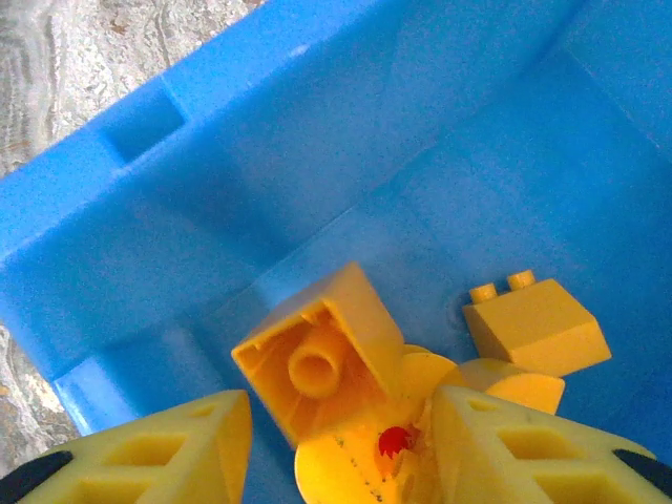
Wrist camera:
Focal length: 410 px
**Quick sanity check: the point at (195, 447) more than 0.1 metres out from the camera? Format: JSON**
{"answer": false}

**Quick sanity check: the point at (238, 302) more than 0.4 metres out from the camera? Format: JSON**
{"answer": false}

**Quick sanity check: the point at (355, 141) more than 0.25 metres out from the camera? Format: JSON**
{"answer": false}

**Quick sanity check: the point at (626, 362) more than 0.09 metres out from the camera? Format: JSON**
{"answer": true}

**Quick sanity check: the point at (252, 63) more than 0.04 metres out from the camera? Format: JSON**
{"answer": true}

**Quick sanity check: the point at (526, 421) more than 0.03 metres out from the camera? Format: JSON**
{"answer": true}

